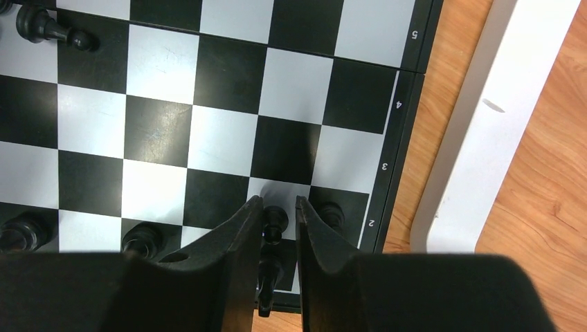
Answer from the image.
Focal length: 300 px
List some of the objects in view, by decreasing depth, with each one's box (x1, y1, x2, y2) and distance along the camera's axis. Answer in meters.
1. black chess piece: [121, 223, 163, 259], 0.152 m
2. black chess piece: [263, 206, 289, 245], 0.151 m
3. black chess piece: [0, 215, 53, 253], 0.145 m
4. black and white chessboard: [0, 0, 441, 310], 0.144 m
5. white rectangular bar: [410, 0, 580, 252], 0.140 m
6. black chess piece: [16, 4, 97, 51], 0.121 m

